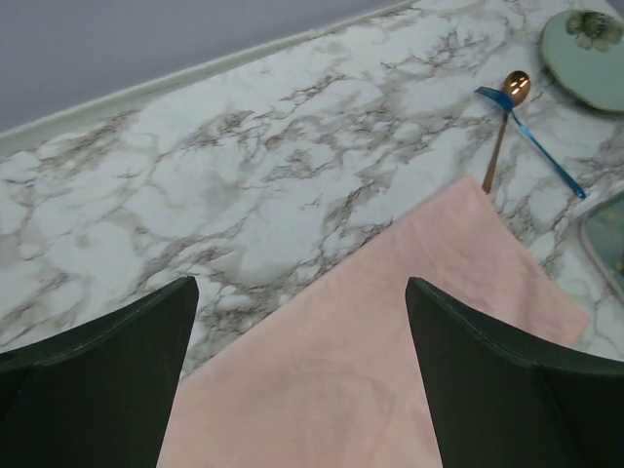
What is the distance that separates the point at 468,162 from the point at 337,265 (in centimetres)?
23.5

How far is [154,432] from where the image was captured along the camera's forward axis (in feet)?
0.364

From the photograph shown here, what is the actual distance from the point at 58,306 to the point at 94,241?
7.4cm

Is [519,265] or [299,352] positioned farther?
[519,265]

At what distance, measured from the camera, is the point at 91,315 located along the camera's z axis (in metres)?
0.386

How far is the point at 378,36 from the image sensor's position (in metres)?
0.563

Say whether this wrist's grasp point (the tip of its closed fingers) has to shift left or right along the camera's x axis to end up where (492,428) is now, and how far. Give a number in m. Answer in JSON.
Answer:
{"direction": "right", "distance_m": 0.043}

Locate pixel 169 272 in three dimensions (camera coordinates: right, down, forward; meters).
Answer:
(-0.157, 0.037, 0.411)

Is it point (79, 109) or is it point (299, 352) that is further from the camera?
point (79, 109)

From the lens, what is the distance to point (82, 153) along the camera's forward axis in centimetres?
44.1

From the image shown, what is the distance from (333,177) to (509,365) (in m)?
0.418

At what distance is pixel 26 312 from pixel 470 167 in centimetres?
54.2

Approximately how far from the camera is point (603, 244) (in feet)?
1.615

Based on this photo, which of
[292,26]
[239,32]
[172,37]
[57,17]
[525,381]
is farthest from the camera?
[292,26]

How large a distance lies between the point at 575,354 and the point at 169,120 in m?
0.488

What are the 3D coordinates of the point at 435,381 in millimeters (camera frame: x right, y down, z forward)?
(37, 43, 115)

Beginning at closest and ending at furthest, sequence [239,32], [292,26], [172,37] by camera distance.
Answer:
[172,37] → [239,32] → [292,26]

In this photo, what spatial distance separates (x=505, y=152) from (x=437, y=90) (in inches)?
5.13

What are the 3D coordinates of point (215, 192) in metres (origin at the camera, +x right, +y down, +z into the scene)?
(-0.116, -0.054, 0.448)

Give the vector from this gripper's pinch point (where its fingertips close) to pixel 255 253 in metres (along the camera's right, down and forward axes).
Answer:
(-0.060, -0.003, 0.282)

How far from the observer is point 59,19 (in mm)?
363

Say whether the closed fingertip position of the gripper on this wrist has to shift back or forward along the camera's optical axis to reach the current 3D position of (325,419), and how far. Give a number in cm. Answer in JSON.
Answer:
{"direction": "forward", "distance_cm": 23.5}

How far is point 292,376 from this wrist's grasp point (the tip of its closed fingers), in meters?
0.275

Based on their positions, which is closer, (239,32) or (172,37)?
(172,37)

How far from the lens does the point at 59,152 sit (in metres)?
0.437

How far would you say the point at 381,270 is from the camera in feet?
1.456

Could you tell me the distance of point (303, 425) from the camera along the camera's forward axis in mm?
380
